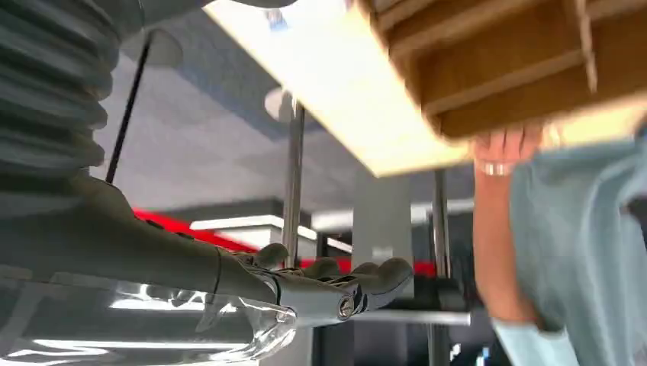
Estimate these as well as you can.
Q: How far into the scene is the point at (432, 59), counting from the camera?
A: The depth is 25.1 centimetres.
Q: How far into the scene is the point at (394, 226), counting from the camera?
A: The depth is 112.1 centimetres.
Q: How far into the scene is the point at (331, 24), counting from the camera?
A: The depth is 31.4 centimetres.
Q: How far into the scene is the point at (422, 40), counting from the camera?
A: The depth is 20.8 centimetres.
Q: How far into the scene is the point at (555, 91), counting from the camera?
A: The depth is 21.8 centimetres.
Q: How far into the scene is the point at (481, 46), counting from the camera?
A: The depth is 22.9 centimetres.
